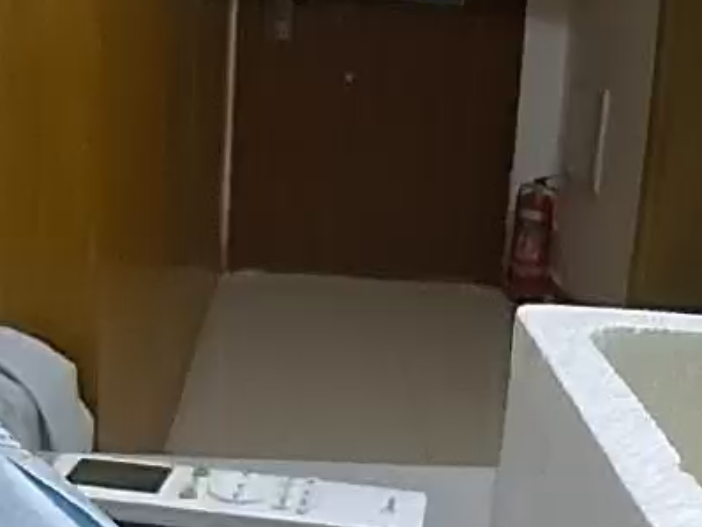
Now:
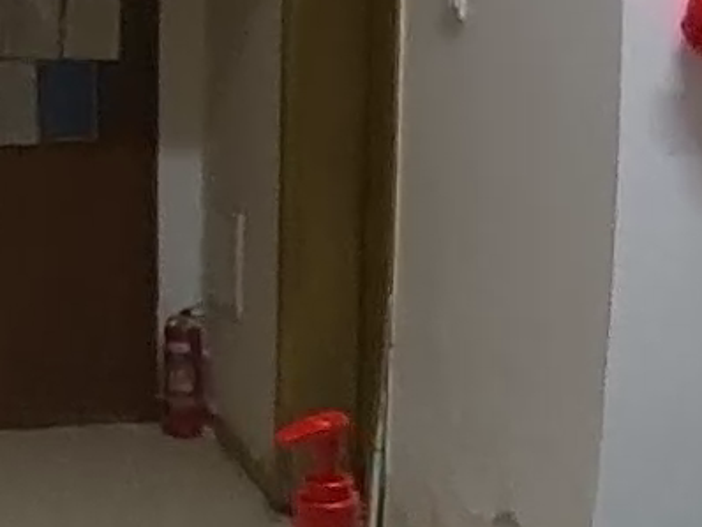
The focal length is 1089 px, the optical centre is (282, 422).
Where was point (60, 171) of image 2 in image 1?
[426, 30]
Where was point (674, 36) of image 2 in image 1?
out of view
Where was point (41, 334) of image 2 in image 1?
[392, 188]
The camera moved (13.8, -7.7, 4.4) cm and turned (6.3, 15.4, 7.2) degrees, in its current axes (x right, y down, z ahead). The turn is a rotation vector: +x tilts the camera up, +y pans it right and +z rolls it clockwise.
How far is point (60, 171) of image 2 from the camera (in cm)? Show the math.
In image 1: (426, 30)
Lens distortion: too large to triangulate
Estimated depth ≈ 379.2 cm
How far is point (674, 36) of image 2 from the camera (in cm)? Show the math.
In image 1: out of view, so can't triangulate
Estimated depth ≈ 141.5 cm
